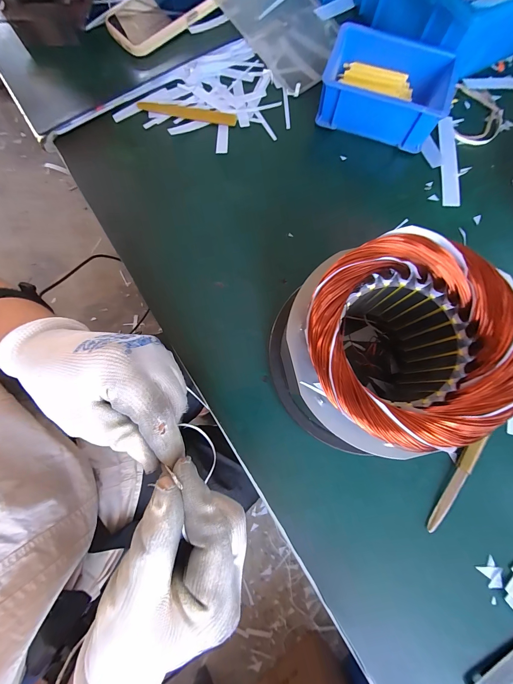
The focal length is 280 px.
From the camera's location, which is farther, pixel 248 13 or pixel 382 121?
pixel 248 13

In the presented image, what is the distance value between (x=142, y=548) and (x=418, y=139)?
1.601ft

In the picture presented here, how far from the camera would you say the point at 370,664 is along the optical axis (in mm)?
255

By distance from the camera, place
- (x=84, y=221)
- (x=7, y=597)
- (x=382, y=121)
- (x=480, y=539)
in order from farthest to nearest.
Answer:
(x=84, y=221)
(x=382, y=121)
(x=480, y=539)
(x=7, y=597)

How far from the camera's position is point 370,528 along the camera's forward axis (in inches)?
10.94

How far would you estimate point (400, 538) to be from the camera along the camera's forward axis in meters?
0.275

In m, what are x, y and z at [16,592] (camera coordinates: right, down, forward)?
(-0.152, 0.159, 0.177)

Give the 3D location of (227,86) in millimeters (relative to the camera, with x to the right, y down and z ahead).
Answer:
(-39, -346, 378)

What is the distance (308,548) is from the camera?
0.271 metres

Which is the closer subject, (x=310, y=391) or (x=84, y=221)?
(x=310, y=391)

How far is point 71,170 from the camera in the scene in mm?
358

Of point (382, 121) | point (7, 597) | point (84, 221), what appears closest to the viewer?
point (7, 597)

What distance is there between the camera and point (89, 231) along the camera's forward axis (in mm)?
1233

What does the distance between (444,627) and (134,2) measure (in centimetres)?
83.1

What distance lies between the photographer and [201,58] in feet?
1.220

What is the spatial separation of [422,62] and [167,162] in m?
0.332

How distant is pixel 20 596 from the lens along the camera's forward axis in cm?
17.6

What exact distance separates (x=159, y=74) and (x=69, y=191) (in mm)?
1178

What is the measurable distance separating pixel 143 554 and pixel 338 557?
215mm

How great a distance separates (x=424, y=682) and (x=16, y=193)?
1823mm

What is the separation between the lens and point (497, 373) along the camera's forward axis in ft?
0.529

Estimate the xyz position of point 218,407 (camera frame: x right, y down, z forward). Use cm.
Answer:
(-4.1, 7.1, 29.9)

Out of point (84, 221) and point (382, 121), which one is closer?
point (382, 121)
